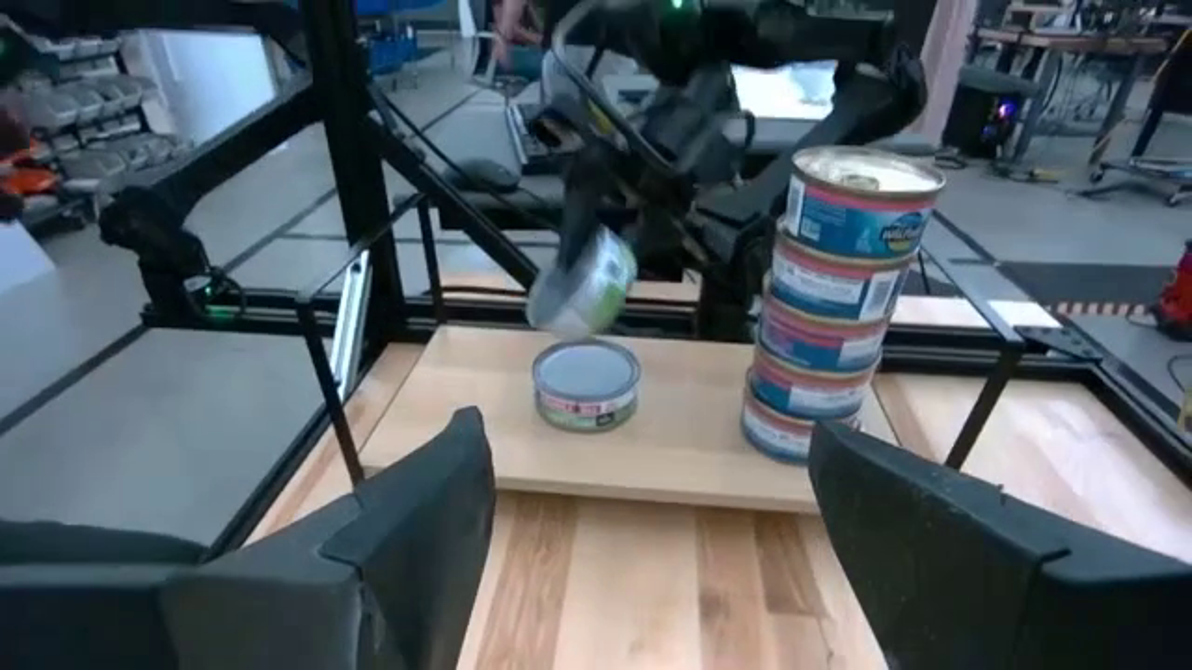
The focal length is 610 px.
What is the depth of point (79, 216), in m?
3.355
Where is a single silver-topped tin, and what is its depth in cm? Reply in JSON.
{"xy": [587, 388], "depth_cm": 44.6}
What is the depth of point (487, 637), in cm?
37.0
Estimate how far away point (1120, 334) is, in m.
2.515
